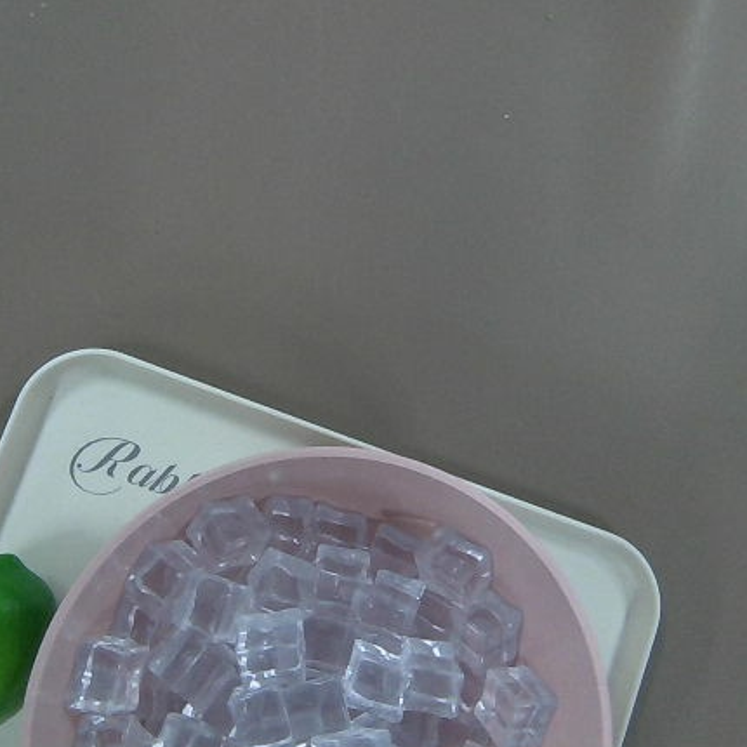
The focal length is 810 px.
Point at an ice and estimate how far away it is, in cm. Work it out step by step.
Position in the image: (515, 707)
Opposite edges: (482, 696), (549, 720)
Span in pixels = sqrt((549 - 482)**2 + (720 - 696)**2) = 71 px
True span ~ 2.6 cm
Distance = focal length * true span / span in pixels = 810 * 2.6 / 71 = 29.7 cm
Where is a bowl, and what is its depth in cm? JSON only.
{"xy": [391, 487], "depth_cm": 30.6}
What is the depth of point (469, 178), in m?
0.391
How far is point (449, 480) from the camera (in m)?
0.279
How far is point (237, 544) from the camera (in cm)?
31.3
